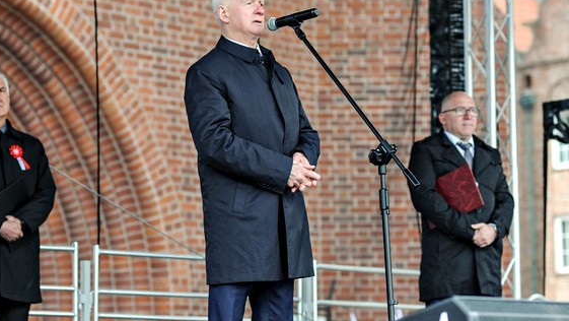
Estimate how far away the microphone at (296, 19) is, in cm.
696.4
